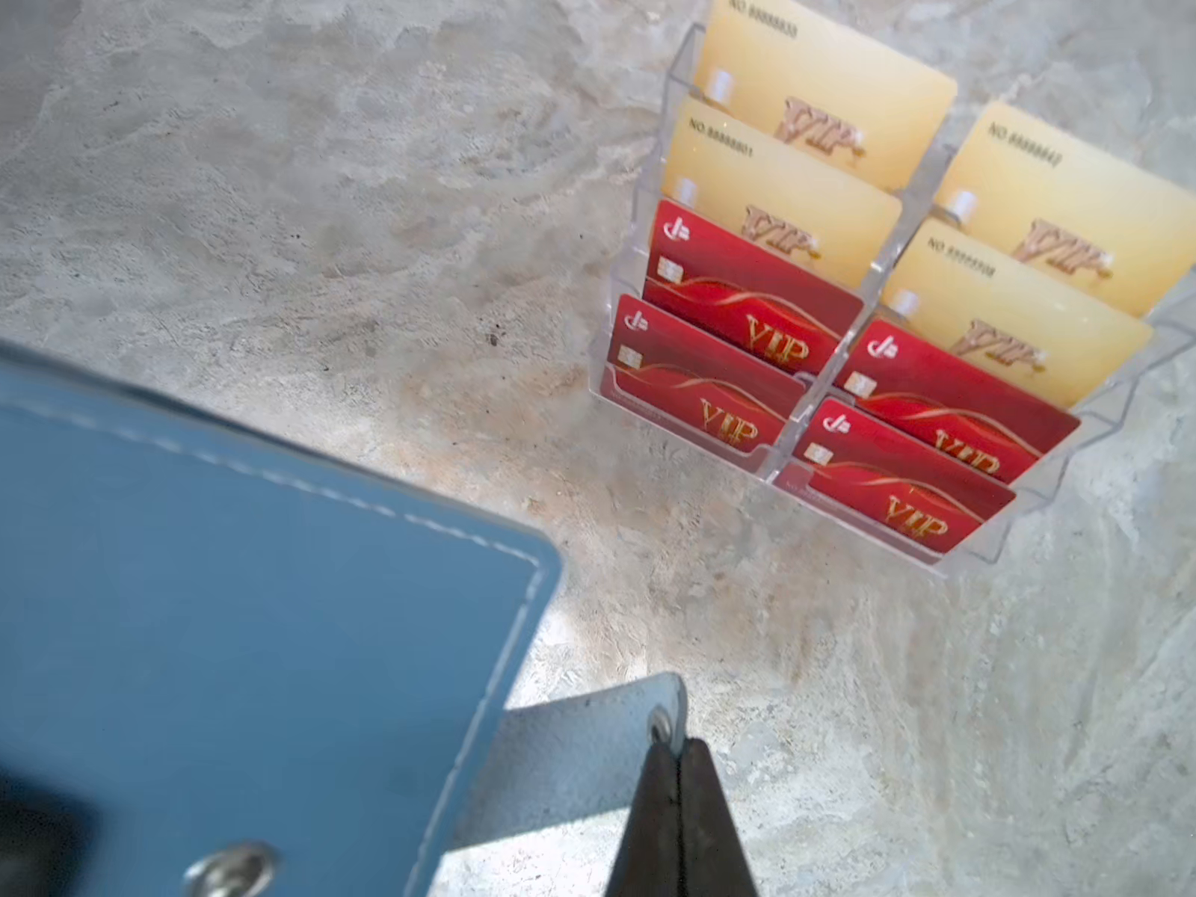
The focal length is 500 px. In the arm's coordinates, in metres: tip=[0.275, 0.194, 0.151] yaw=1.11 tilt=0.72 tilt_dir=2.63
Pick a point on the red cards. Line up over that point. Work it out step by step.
Red cards: pixel (706, 389)
Where the gripper would land: (648, 684)
Offset right in the image: about 0.024 m
Offset up in the image: about 0.120 m
Image right, in the arm's axes = (cos(yaw), sin(yaw)) = (cos(1.11), sin(1.11)) = (0.445, 0.896)
Image up, in the arm's axes = (-sin(yaw), cos(yaw)) = (-0.896, 0.445)
Move = offset right * image right + offset up * image up = 0.024 * (0.445, 0.896) + 0.120 * (-0.896, 0.445) = (-0.097, 0.075) m
Goal = tip + move = (0.275, 0.194) + (-0.097, 0.075) = (0.178, 0.269) m
Distance to move = sqrt((-0.097)^2 + 0.075^2) = 0.123 m
Lined up to begin with (within 0.02 m)? 0.123 >= 0.02, so no
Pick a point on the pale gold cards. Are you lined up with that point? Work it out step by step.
Pale gold cards: pixel (1047, 210)
Where the gripper would land: (648, 684)
Offset right in the image: about 0.136 m
Offset up in the image: about 0.155 m
Image right, in the arm's axes = (cos(yaw), sin(yaw)) = (cos(1.11), sin(1.11)) = (0.445, 0.896)
Image up, in the arm's axes = (-sin(yaw), cos(yaw)) = (-0.896, 0.445)
Move = offset right * image right + offset up * image up = 0.136 * (0.445, 0.896) + 0.155 * (-0.896, 0.445) = (-0.078, 0.191) m
Goal = tip + move = (0.275, 0.194) + (-0.078, 0.191) = (0.197, 0.385) m
Distance to move = sqrt((-0.078)^2 + 0.191^2) = 0.206 m
Lined up (within 0.02 m)? 0.206 >= 0.02, so no
